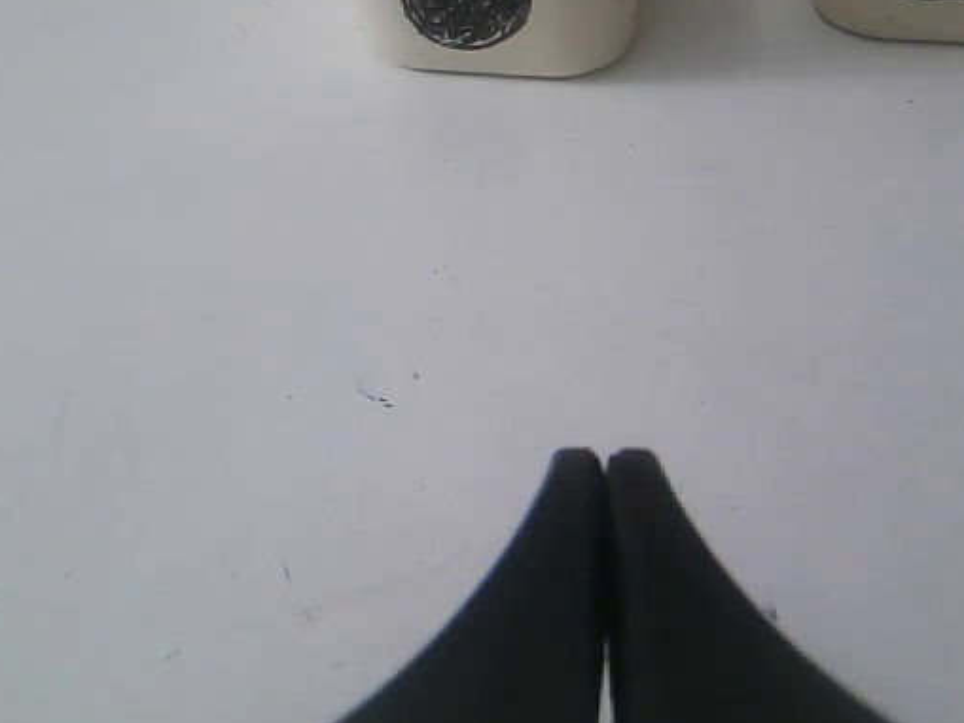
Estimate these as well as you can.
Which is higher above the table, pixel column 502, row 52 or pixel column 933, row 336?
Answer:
pixel column 502, row 52
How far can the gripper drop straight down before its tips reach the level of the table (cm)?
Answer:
about 15 centimetres
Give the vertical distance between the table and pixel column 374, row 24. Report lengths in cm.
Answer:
about 3 centimetres
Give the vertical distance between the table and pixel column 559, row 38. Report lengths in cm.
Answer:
about 3 centimetres
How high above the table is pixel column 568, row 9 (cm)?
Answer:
about 5 centimetres
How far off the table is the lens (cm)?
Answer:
about 25 centimetres
